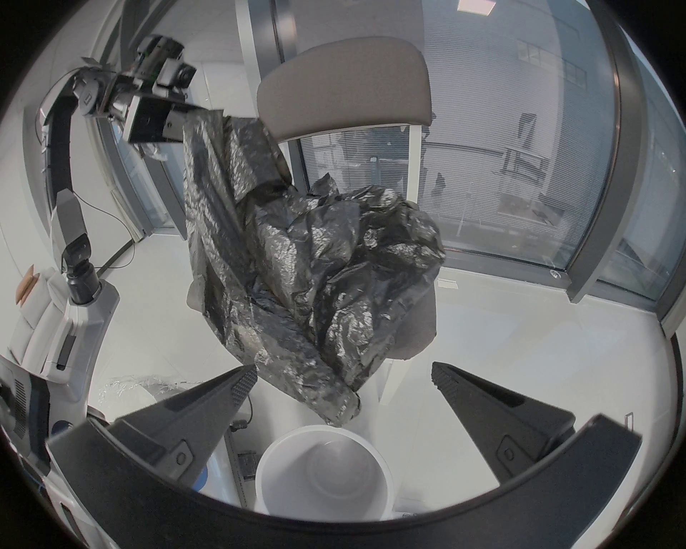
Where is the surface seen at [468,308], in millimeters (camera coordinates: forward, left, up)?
(651, -511, -136)

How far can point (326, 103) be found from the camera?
30.4 centimetres

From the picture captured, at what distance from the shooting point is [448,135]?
0.54 metres

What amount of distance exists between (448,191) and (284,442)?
37.89 inches

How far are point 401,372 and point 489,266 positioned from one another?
0.81 metres

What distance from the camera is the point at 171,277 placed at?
1067 mm

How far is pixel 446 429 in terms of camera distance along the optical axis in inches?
14.89

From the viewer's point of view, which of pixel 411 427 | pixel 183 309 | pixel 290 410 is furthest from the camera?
pixel 183 309

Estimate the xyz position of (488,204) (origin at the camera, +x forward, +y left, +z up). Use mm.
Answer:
(644, -636, 301)

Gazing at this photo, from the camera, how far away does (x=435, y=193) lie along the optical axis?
715 mm

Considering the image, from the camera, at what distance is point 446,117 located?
0.50 m

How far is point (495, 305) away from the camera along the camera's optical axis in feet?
2.09

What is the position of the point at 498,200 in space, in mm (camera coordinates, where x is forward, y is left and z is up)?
(611, -669, 316)

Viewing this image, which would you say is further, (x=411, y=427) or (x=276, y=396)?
(x=276, y=396)

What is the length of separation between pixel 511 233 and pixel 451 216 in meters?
0.31

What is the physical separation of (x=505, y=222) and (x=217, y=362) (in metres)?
1.36

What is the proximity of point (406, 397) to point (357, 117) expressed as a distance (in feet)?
2.37

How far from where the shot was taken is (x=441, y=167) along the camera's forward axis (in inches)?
25.04

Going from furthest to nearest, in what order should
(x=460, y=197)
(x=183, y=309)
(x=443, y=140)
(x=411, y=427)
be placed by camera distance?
(x=183, y=309) > (x=460, y=197) > (x=443, y=140) > (x=411, y=427)

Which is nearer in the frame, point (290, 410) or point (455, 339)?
point (290, 410)

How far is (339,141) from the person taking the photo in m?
0.70

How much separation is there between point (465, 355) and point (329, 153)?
3.221 feet

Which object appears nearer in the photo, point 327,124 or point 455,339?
point 327,124
